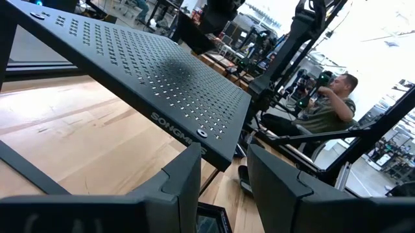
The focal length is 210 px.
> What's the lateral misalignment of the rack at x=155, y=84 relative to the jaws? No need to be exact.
left by 6 cm
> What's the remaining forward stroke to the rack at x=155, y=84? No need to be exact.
10 cm
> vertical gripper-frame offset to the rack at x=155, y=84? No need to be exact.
up by 2 cm
